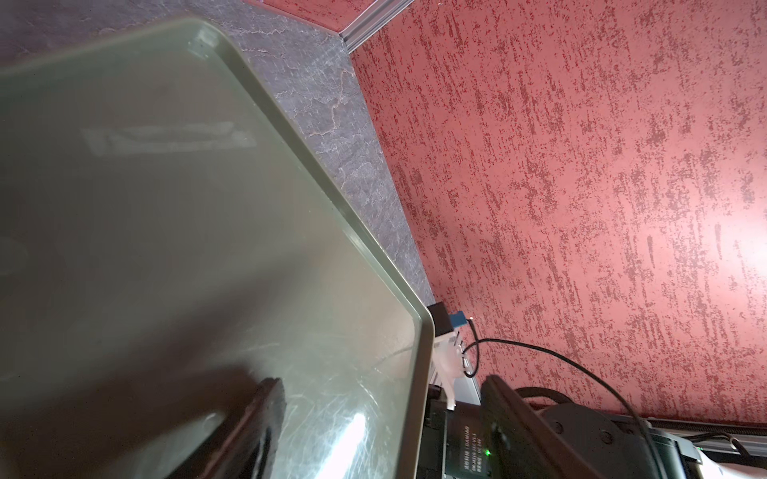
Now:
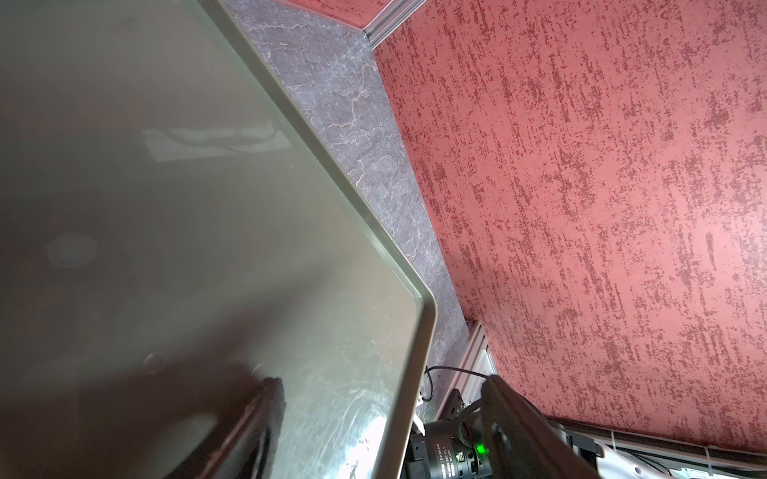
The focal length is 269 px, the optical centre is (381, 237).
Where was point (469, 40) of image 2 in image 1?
[444, 51]
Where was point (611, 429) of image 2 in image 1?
hidden
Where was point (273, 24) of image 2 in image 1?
[251, 30]
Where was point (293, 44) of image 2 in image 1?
[271, 50]
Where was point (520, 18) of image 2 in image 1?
[491, 35]
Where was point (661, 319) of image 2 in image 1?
[611, 311]
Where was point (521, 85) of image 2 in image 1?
[492, 98]
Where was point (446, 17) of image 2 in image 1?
[422, 28]
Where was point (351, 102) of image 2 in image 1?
[331, 109]
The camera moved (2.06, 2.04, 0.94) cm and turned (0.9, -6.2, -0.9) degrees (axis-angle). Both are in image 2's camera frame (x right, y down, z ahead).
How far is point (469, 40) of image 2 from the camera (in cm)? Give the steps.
Same point in image 1: (444, 51)
Lens distortion: small, but non-square pixels can throw off triangulation
Depth by eye ≈ 54.4 cm
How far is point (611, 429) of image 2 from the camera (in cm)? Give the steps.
Same point in image 1: hidden, so can't triangulate
Depth by eye ≈ 63.3 cm
